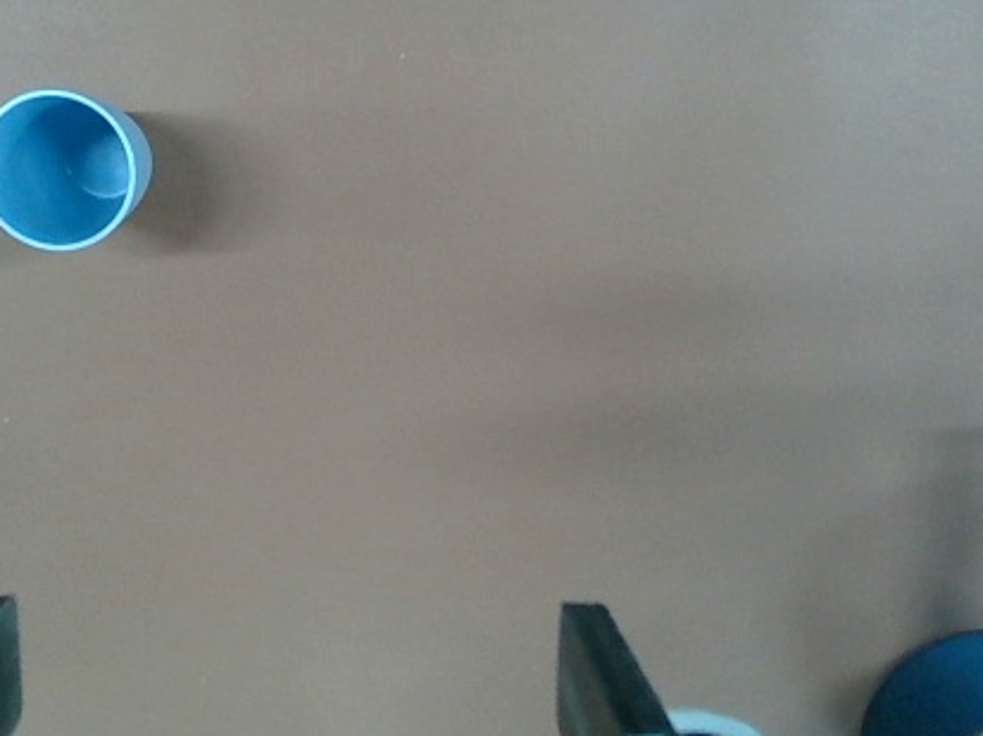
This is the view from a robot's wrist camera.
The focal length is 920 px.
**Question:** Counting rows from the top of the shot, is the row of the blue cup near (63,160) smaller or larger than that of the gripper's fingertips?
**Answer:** smaller

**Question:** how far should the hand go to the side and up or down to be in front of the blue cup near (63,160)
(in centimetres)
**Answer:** left by 16.0, up by 9.1

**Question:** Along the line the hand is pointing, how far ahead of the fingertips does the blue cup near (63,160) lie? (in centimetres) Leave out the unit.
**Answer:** 39.5

